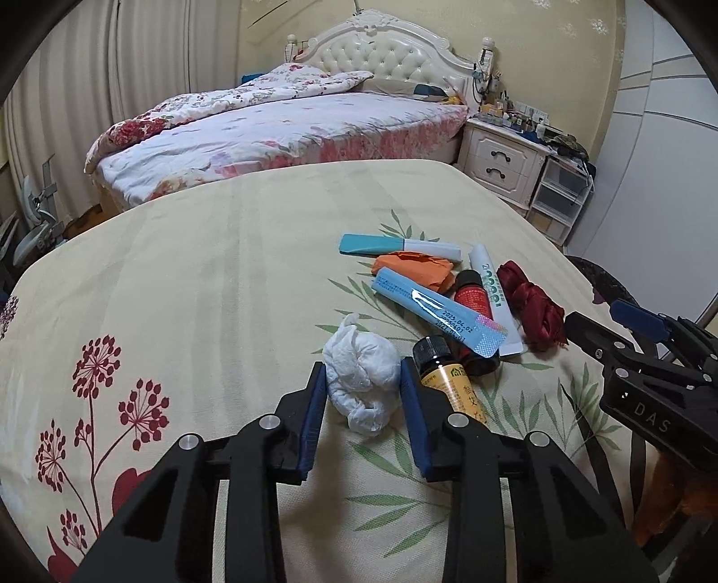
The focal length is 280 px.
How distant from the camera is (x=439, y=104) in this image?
4.163 feet

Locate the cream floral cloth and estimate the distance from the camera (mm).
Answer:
(225,269), 190 mm

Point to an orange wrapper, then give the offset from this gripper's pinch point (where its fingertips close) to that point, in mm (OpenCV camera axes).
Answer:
(415, 266), offset (36, -59, 54)

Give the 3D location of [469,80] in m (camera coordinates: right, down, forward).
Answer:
(0.727, -1.519, 1.326)

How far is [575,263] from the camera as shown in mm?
368

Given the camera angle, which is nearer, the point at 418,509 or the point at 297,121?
the point at 418,509

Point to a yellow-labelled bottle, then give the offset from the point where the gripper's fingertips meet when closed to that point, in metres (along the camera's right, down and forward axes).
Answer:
(449, 376), offset (0.040, 0.000, -0.010)

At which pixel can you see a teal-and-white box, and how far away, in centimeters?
(395, 245), 20.6 centimeters

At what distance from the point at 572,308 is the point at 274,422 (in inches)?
9.27

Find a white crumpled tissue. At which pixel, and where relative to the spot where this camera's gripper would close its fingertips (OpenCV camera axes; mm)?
(361, 381), offset (0, -3, -24)

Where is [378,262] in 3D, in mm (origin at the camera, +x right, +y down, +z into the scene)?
(11, -27, 190)

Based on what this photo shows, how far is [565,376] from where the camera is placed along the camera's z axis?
14.3 cm

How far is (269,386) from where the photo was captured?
5.23 inches

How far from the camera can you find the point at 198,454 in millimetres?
55

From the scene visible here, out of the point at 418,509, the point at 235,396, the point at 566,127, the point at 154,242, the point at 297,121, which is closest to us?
the point at 418,509

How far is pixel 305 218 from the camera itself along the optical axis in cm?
24.0

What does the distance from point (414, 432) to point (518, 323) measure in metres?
0.137

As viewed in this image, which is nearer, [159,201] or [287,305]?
[287,305]

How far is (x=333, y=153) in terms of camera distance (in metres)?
0.589

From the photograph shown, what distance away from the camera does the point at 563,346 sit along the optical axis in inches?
6.24

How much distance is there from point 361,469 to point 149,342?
152mm

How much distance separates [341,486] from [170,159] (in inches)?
24.93

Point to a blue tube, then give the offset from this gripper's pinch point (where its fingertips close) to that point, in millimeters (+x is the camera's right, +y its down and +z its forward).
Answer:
(440, 311), offset (43, -29, 18)
